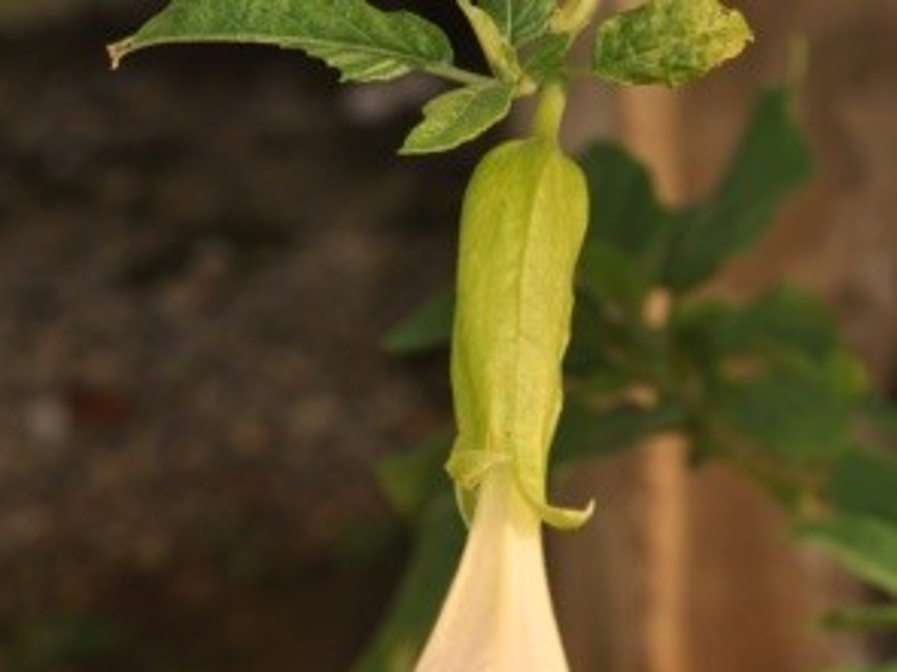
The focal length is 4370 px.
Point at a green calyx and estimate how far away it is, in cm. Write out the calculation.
Pixel: (515, 314)
Endpoints: (469, 515), (545, 92)
Size in pixels = sqrt((545 - 469)^2 + (515 - 92)^2) = 430 px
Real size ≈ 8.8 cm
Distance = focal length * real size / size in pixels = 4370 * 8.8 / 430 = 89.4 cm
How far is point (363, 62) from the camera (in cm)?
87.9
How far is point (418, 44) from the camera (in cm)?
87.8
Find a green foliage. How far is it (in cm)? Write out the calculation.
Pixel: (460, 117)
Endpoints: (399, 150), (512, 89)
Size in pixels = sqrt((512 - 399)^2 + (150 - 89)^2) = 128 px
Real size ≈ 2.5 cm
Distance = focal length * real size / size in pixels = 4370 * 2.5 / 128 = 85.4 cm
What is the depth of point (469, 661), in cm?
88.6
